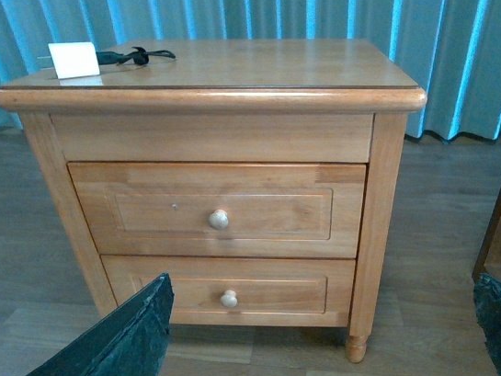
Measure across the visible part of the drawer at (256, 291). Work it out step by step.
Actual span ≈ 36.3 cm
Endpoints: (113, 289), (350, 293)
Apparent span = sqrt((350 - 113)^2 + (293 - 289)^2) = 237 px
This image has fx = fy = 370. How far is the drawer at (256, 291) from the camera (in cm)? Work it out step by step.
Distance from the camera = focal length * actual span / apparent span = 370 * 36.3 / 237 = 56.7 cm
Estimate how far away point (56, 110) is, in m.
0.41
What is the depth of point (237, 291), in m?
0.56
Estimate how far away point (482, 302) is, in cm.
9.6
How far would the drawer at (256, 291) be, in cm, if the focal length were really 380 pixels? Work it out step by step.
Distance from the camera = focal length * actual span / apparent span = 380 * 36.3 / 237 = 58.2 cm
